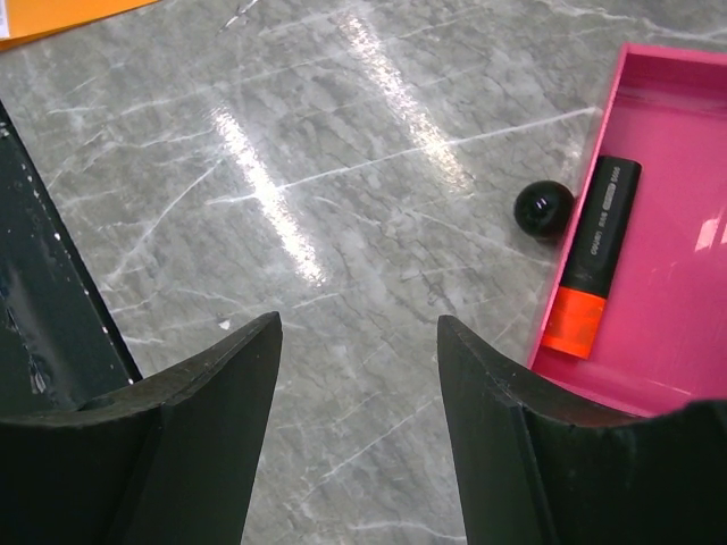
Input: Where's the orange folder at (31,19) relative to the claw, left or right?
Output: left
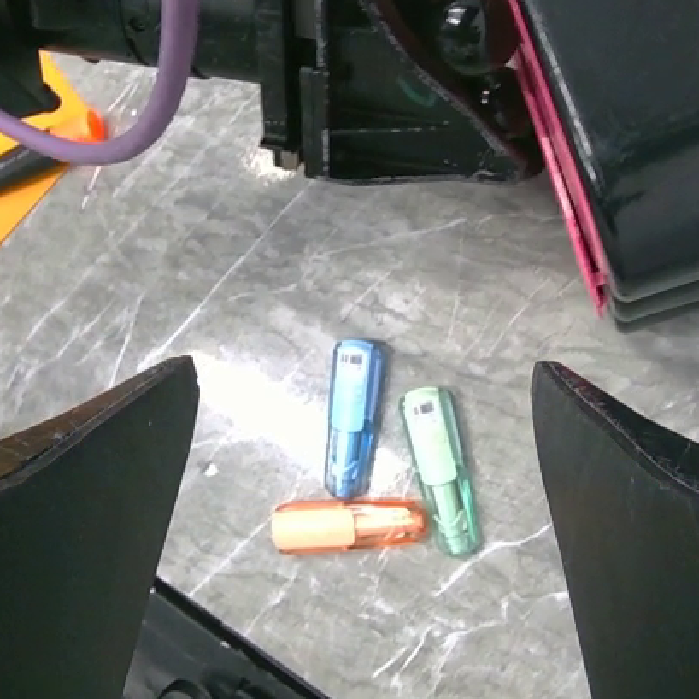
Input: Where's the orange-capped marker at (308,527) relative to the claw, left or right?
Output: left
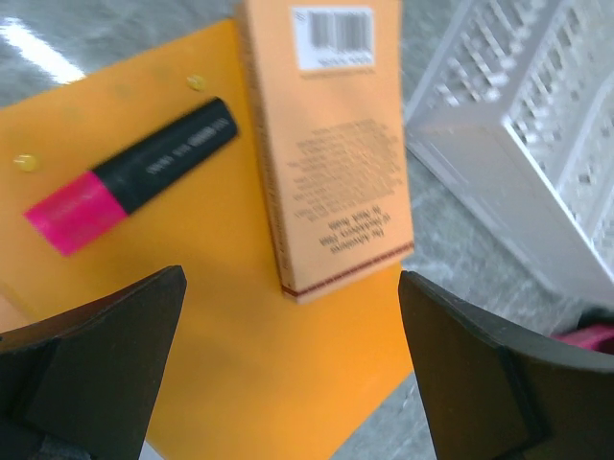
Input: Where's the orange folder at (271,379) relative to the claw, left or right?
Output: left
